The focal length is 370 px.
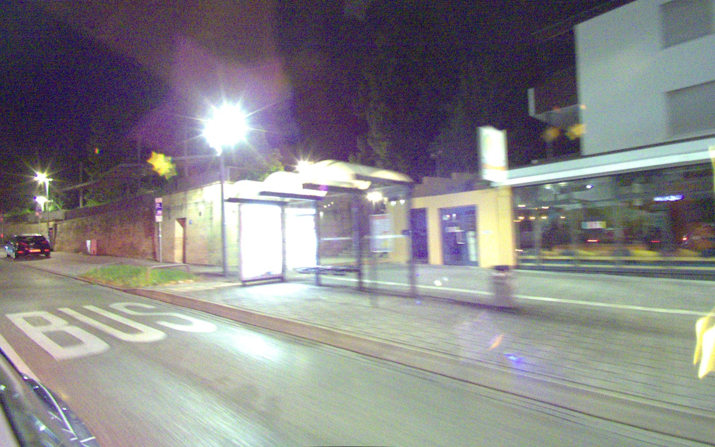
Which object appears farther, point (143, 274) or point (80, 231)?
point (80, 231)

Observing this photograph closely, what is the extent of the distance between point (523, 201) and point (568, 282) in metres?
4.23

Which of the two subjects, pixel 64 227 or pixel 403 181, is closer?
pixel 403 181

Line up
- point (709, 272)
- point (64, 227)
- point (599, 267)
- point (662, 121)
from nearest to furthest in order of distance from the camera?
1. point (709, 272)
2. point (599, 267)
3. point (662, 121)
4. point (64, 227)

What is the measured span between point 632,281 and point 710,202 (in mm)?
3369

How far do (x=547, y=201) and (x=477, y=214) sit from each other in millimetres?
4719

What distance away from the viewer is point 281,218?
1085cm

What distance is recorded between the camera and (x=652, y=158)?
9415mm

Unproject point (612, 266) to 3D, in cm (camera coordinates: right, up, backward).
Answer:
(744, -123, -1060)

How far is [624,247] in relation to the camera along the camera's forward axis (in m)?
12.8

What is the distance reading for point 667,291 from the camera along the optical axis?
7.86 m

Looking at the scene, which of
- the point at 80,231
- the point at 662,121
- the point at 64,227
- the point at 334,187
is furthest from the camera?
the point at 64,227

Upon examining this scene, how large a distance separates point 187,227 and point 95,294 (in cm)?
818

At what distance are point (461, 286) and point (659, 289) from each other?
4.05 meters

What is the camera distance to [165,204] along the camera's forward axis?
19057 millimetres

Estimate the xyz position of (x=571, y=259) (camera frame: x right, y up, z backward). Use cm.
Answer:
(684, -111, -1158)

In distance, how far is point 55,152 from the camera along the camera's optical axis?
5311cm

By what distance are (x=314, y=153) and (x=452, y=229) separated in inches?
1927

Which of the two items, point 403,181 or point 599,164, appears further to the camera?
point 599,164

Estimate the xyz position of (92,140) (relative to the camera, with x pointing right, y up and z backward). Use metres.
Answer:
(-33.36, 10.26, -47.82)

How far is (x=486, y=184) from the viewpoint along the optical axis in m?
13.4

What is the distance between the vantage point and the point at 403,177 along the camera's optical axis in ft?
26.4

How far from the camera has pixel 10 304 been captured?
26.6 ft
